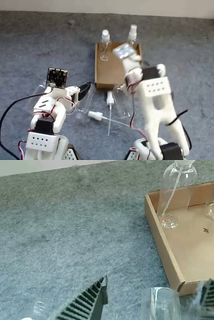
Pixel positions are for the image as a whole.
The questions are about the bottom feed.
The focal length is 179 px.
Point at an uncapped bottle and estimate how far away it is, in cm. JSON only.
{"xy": [161, 318], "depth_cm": 20.7}
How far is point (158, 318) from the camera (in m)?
0.207
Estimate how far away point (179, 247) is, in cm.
25.8
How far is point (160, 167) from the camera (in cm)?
37.1
